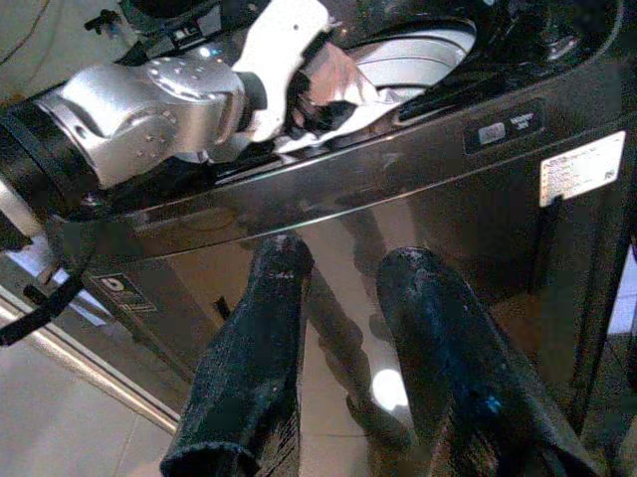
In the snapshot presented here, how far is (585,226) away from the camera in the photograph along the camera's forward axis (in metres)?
0.35

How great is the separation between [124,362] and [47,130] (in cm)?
43.1

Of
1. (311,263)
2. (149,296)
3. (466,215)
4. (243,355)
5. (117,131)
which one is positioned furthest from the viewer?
(149,296)

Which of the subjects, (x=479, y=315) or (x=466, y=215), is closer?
(x=479, y=315)

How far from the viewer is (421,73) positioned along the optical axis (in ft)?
2.03

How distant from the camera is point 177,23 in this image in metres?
0.62

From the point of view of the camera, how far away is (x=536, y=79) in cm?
26.9

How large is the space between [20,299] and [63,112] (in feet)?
1.03

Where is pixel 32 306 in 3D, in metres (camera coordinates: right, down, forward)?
(-0.310, 0.078, 0.441)

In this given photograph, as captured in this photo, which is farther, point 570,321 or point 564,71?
point 570,321

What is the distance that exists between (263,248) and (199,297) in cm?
33.6

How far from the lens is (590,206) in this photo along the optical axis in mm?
332

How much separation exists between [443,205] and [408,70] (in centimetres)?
39.3

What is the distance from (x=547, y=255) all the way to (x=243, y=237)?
0.28 m

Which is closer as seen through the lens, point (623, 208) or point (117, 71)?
point (117, 71)

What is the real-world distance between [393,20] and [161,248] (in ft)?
1.56

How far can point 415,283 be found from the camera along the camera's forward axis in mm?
81

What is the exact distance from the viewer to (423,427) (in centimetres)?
7.0

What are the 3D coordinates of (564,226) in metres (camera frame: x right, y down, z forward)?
(0.217, -0.009, 0.342)

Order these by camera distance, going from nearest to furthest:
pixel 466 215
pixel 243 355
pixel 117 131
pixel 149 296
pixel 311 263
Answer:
pixel 243 355 < pixel 311 263 < pixel 117 131 < pixel 466 215 < pixel 149 296

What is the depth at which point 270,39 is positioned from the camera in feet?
0.97

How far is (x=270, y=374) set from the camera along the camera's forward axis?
2.37 inches

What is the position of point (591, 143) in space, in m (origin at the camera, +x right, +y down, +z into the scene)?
(0.206, -0.069, 0.294)
